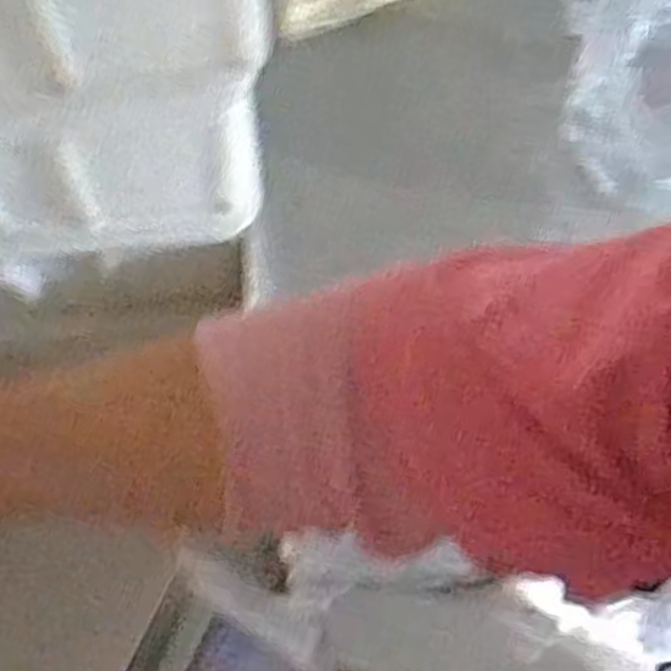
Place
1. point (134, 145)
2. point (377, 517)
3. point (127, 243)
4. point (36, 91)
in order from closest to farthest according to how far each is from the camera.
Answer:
point (377, 517) → point (36, 91) → point (134, 145) → point (127, 243)

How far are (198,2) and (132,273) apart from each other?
0.271m

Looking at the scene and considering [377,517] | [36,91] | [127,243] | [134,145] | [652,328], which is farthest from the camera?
[127,243]

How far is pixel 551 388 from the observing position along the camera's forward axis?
258 mm

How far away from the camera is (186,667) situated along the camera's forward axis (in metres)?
0.429

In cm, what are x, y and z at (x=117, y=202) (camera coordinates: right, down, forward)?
(-12.4, -7.6, 48.6)

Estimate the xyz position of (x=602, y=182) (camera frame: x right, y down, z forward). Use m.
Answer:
(0.195, -0.114, 0.660)

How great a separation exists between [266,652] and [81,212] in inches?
10.28

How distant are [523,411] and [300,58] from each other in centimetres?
46.8

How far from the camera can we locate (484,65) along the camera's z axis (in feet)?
2.475

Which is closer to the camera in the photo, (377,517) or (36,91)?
(377,517)

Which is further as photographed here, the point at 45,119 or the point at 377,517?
the point at 45,119

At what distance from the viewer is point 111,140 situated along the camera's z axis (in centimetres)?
43.8

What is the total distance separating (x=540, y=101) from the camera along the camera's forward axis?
746 millimetres

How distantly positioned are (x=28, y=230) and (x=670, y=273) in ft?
1.197

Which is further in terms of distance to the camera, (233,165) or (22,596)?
(233,165)

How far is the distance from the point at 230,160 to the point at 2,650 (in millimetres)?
274

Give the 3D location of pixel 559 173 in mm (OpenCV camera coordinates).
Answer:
(168, -123, 675)

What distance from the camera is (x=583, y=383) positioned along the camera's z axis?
0.828 ft

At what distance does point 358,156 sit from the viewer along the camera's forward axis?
668 mm

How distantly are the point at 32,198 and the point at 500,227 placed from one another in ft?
1.192

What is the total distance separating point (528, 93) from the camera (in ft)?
2.459

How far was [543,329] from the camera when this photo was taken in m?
0.265
